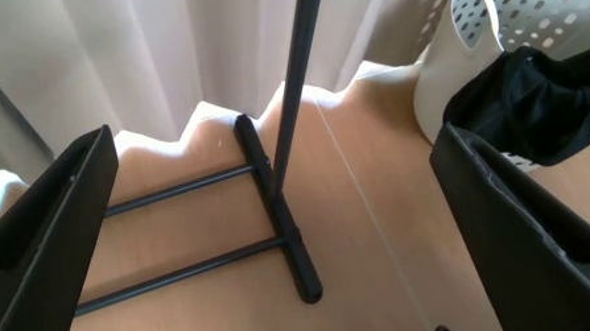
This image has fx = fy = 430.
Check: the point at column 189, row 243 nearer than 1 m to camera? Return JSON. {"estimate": true}
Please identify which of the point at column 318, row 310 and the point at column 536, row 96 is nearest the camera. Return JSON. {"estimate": "point at column 536, row 96"}
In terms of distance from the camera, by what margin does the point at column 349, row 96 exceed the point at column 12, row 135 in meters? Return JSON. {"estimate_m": 0.393}
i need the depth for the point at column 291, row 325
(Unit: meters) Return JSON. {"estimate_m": 0.792}
